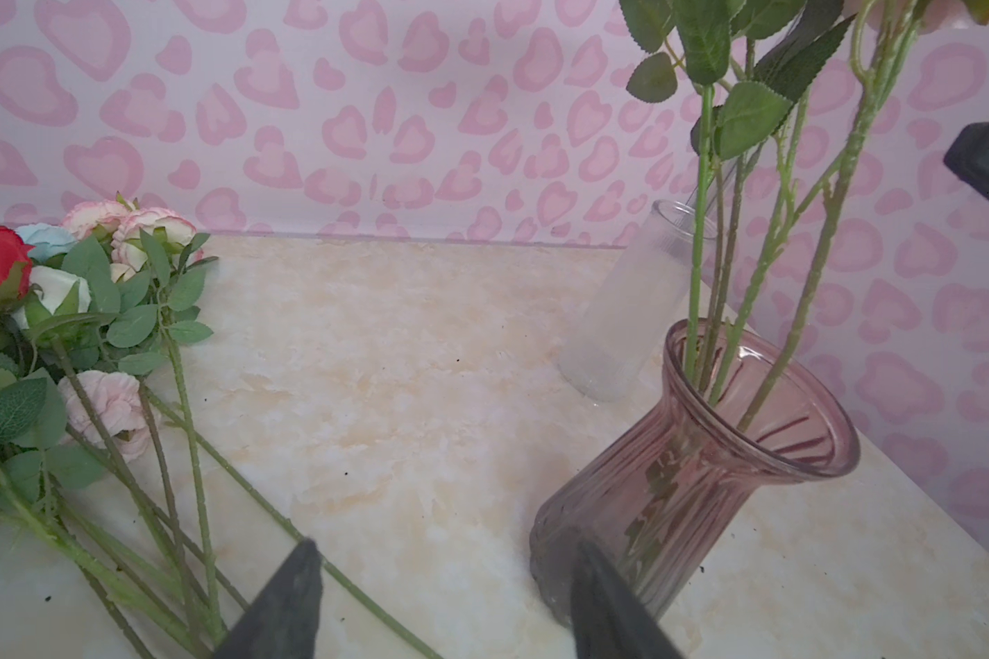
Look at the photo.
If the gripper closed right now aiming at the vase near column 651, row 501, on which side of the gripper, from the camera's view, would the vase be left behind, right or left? right
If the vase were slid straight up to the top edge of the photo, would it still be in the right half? yes
